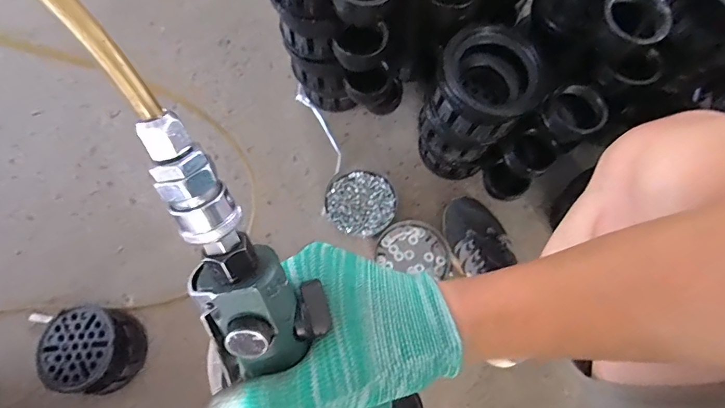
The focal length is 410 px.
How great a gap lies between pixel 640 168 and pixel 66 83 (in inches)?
38.56

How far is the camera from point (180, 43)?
873mm

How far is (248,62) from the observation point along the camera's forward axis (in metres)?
0.86

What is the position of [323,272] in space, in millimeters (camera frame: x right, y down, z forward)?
(-21, 36, 216)

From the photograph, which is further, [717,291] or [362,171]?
[362,171]

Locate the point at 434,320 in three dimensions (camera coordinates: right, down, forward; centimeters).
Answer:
(3.7, 6.1, 21.5)

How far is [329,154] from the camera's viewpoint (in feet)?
2.65

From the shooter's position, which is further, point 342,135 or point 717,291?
point 342,135

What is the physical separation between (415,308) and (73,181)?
2.724 ft

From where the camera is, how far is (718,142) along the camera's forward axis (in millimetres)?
291

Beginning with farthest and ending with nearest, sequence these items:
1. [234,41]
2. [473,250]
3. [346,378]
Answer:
[234,41] > [473,250] > [346,378]

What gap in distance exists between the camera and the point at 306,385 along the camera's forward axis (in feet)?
0.62

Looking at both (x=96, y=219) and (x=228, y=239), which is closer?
(x=228, y=239)

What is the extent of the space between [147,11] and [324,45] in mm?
509

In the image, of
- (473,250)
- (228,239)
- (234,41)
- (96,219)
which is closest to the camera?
(228,239)

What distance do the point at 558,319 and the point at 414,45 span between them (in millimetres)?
652

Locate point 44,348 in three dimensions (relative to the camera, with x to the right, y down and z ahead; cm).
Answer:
(-50.7, 23.0, 65.8)

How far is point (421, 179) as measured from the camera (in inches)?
31.56

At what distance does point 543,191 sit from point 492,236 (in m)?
0.15

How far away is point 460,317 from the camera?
0.22 m

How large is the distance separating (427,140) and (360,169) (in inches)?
5.83

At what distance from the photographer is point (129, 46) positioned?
0.85 m

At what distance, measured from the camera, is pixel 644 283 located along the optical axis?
217 millimetres
